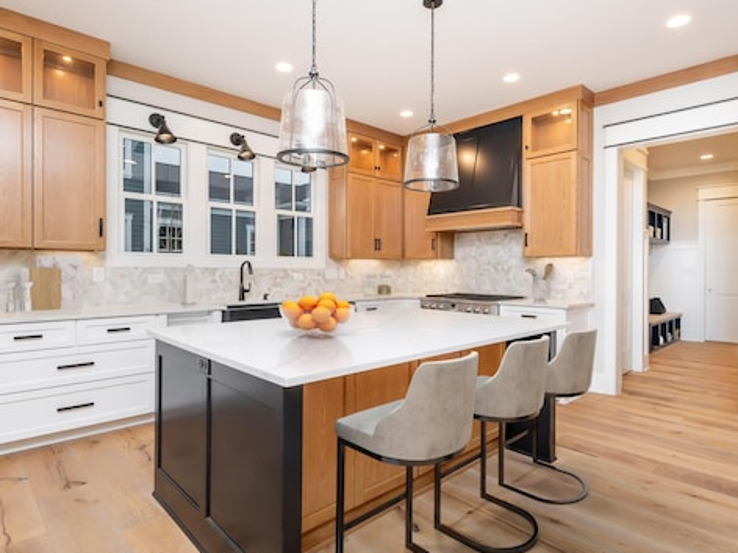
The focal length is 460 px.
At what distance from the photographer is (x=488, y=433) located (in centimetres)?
295

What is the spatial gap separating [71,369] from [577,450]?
3.43 m

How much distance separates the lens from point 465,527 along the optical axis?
2107 mm

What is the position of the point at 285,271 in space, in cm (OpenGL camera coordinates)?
(-89, 6, -490)

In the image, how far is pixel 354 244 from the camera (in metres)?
5.23

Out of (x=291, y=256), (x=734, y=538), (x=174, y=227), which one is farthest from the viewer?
(x=291, y=256)

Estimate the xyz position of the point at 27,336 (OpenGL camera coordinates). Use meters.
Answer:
(-2.17, -0.38, -2.92)

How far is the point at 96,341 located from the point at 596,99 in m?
4.83

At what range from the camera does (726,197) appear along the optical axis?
7.07 meters

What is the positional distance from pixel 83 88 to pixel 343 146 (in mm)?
2745

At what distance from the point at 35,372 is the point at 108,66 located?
245 cm

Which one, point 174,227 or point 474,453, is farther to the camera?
point 174,227

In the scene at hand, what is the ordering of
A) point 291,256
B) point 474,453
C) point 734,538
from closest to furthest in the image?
point 734,538
point 474,453
point 291,256

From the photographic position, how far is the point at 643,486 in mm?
2501

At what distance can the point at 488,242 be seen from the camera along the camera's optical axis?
5532 mm

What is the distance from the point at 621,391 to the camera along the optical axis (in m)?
4.44

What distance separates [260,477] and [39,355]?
88.3 inches

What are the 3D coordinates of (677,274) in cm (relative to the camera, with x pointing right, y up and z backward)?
(522, 4, -762)

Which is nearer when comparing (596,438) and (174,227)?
(596,438)

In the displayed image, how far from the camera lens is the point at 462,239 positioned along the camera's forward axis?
5.89 m

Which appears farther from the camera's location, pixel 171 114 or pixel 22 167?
pixel 171 114

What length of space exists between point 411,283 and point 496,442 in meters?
3.43

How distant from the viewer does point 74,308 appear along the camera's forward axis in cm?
349
